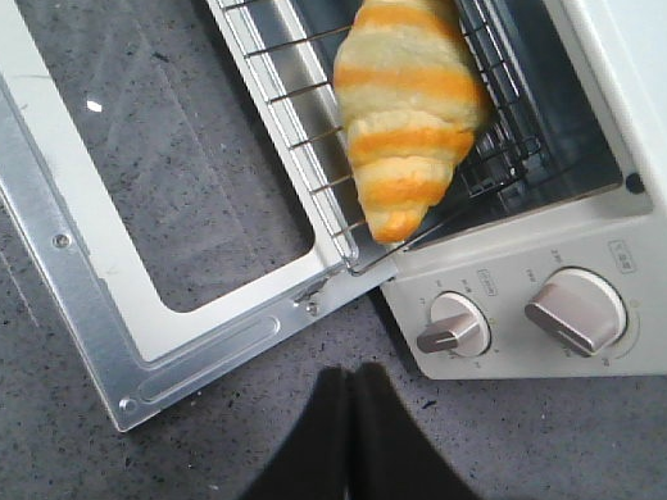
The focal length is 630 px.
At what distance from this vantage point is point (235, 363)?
305 mm

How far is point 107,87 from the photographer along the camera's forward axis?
12.88 inches

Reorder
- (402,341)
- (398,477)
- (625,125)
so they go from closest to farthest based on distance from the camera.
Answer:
(398,477) → (625,125) → (402,341)

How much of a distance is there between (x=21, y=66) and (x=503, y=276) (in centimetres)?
22.9

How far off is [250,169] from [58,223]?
0.120m

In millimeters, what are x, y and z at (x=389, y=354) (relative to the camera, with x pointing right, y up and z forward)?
(35, -65, 391)

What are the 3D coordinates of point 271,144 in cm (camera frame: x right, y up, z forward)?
(-3.7, 6.3, 37.4)

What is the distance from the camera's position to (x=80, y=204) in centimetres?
27.8

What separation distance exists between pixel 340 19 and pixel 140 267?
19.6cm

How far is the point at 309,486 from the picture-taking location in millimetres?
75

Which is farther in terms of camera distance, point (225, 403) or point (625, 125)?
point (225, 403)

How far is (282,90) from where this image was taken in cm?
34.2

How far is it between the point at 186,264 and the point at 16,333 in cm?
8.4

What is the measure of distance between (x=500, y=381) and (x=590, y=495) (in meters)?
0.118

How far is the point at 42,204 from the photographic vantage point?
269mm

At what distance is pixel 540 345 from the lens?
282 millimetres

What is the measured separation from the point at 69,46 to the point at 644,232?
27.8 cm

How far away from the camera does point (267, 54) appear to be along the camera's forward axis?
1.113 ft

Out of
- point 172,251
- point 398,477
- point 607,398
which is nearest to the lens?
point 398,477

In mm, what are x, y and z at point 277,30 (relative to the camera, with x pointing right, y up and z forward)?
(-30, 120, 345)

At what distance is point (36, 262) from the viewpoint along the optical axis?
263mm

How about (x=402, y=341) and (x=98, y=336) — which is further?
(x=402, y=341)

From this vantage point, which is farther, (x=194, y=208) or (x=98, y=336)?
(x=194, y=208)
